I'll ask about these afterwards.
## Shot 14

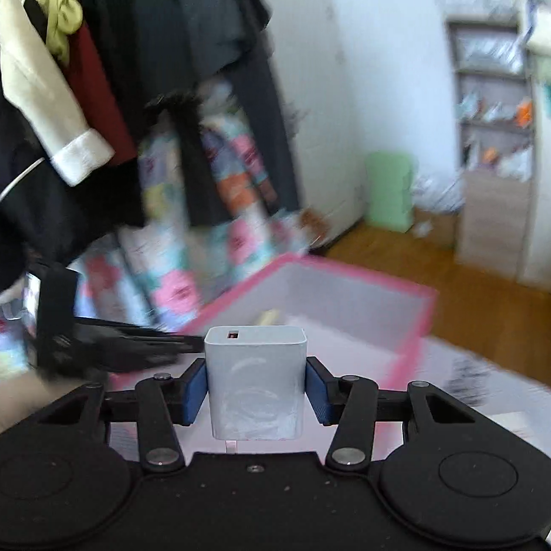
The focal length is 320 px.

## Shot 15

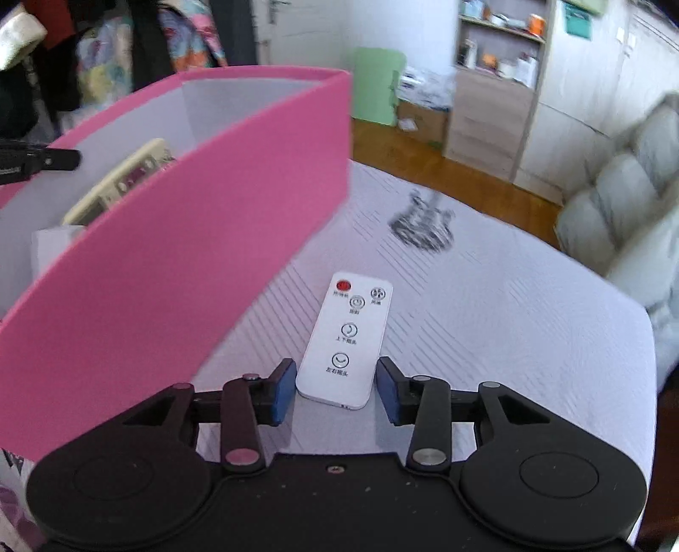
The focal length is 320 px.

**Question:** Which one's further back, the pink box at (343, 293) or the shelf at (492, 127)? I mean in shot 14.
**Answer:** the shelf

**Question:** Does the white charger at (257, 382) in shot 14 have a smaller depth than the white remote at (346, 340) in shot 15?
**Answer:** yes

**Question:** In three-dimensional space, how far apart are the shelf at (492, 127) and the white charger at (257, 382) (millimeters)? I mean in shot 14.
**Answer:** 2020 millimetres

